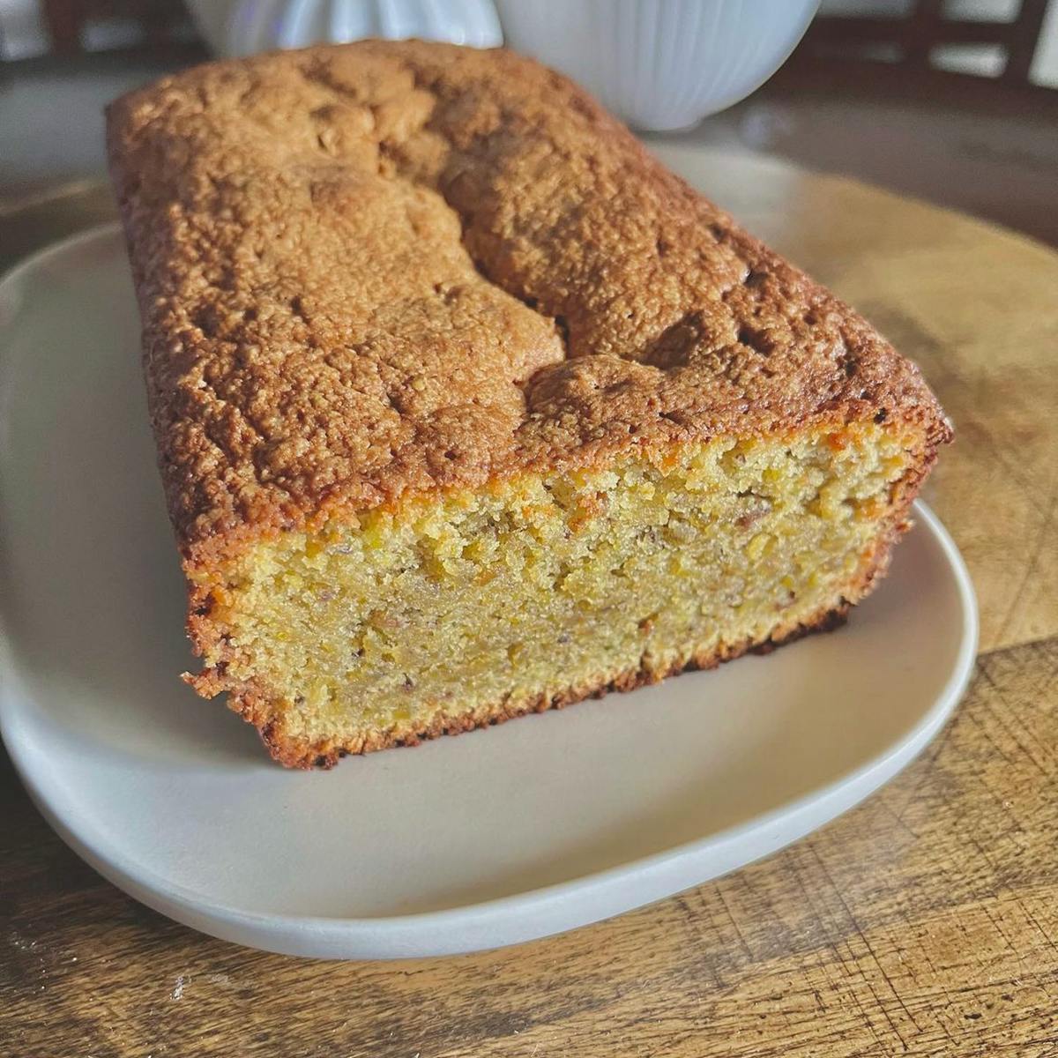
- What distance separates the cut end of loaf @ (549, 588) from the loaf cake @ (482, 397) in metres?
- 0.029 m
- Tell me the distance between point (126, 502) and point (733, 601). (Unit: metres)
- 0.102 m
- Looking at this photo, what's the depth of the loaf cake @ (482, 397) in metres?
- 0.232 m
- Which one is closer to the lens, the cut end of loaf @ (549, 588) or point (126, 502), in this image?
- the cut end of loaf @ (549, 588)
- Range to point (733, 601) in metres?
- 0.254 m
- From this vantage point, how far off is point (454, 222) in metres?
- 0.275 m
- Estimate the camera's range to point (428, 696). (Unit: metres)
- 0.246 m
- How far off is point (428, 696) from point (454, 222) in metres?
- 0.081 m
